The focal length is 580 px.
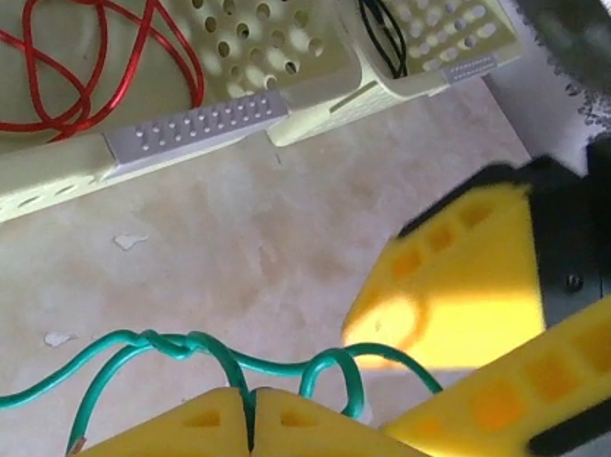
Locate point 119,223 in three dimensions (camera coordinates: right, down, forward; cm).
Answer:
(-8.0, -0.2, 24.1)

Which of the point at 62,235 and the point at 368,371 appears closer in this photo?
the point at 62,235

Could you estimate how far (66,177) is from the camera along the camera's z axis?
140 millimetres

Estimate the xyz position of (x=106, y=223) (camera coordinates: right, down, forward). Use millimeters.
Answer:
(-84, -2, 237)

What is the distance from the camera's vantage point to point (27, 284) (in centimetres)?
20.5

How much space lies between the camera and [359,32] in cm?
43.4

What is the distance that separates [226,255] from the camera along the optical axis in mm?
276

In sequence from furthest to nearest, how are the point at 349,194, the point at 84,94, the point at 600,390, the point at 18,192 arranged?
the point at 349,194, the point at 84,94, the point at 18,192, the point at 600,390

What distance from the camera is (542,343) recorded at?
0.120 metres

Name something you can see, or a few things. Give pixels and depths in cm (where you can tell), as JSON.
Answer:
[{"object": "red cable", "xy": [65, 2]}, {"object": "perforated yellow basket", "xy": [226, 16], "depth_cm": 28.6}, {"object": "green cable", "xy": [153, 343]}]

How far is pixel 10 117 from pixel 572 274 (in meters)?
0.206

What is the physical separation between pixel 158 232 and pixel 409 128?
246 millimetres

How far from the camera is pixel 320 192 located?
0.340 m

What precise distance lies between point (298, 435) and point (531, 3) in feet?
0.365

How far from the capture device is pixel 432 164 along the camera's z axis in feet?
1.450

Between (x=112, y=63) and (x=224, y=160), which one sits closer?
(x=112, y=63)

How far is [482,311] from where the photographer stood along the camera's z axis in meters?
0.168

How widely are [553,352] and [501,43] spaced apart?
356mm
